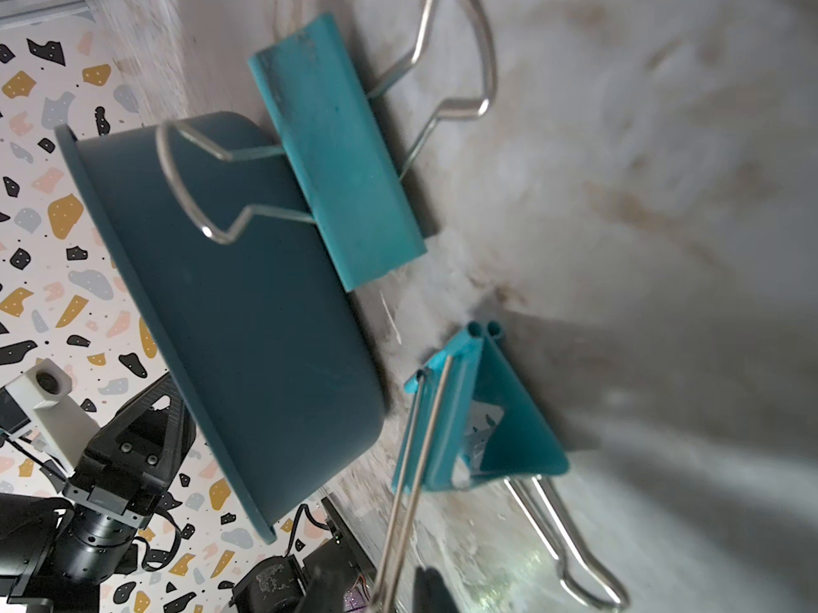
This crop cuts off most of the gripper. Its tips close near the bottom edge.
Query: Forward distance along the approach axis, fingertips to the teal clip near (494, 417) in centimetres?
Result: 1.4 cm
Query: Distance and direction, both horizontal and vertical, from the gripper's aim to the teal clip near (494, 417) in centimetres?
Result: 2.4 cm right, 3.4 cm up
